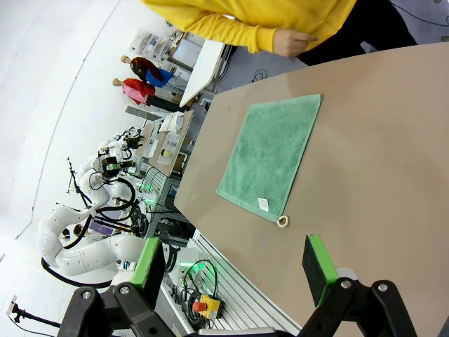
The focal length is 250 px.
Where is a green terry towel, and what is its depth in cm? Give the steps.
Location: (276, 128)
Edges: (247, 209), (285, 100)
Apparent size = √((285 − 247)² + (209 − 100)²) = 115 px
Actual size ≈ 33.6 cm
Depth = focal length × actual size / apparent size = 250 × 33.6 / 115 = 73.0 cm
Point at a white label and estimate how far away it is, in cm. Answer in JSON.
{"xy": [262, 201], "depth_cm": 65.2}
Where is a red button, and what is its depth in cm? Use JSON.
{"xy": [198, 307], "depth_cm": 81.3}
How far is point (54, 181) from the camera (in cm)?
398.9
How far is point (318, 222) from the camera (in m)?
0.479
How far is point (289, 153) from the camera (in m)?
0.627
